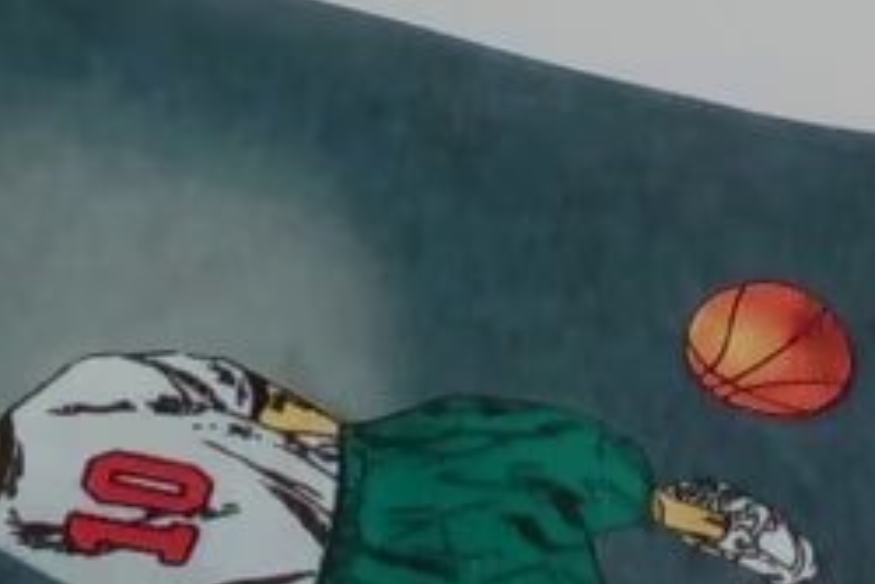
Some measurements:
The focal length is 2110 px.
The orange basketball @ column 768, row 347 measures 2.7 centimetres across.
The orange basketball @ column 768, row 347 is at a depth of 35.3 centimetres.
